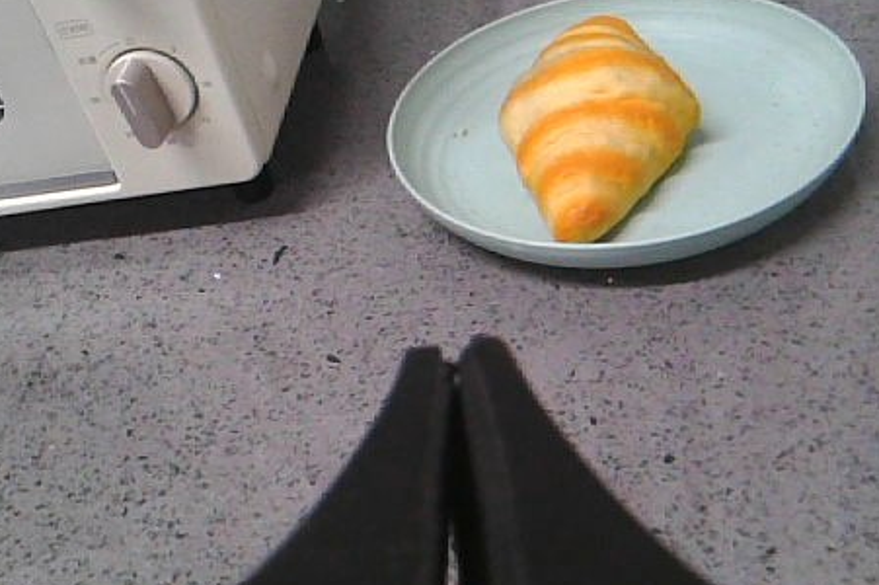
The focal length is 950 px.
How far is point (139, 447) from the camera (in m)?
0.333
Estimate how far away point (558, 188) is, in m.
0.364
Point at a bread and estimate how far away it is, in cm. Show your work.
Position in the image: (599, 117)
Endpoints: (528, 188), (659, 57)
Apparent span = sqrt((659 - 528)^2 + (188 - 57)^2) = 185 px
Real span: about 7.6 cm
Distance from the camera = focal length * real span / apparent span = 950 * 7.6 / 185 = 39.0 cm
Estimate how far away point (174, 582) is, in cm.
28.8
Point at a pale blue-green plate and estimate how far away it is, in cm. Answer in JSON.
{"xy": [776, 82], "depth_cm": 42.9}
